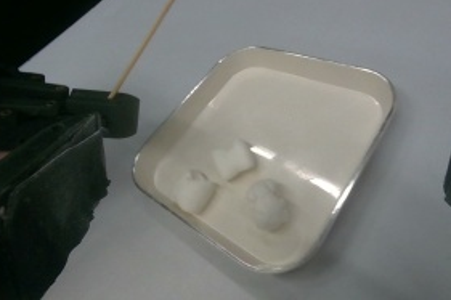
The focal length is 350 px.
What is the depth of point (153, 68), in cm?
36.5
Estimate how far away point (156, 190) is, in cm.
25.2
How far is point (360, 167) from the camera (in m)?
0.197
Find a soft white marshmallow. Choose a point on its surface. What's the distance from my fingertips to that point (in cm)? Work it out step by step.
Where the fingertips would meet: pixel (265, 134), depth ~ 11.2 cm
Soft white marshmallow: pixel (195, 190), depth ~ 22.8 cm
Forward = object depth - fingertip depth = 22.8 - 11.2 = 11.6 cm
Right of the fingertips ~ -3.7 cm
Down from the fingertips ~ 4.5 cm
Total distance = sqrt(forward**2 + right**2 + down**2) = sqrt(11.6**2 + (-3.7)**2 + 4.5**2) = 13.0 cm
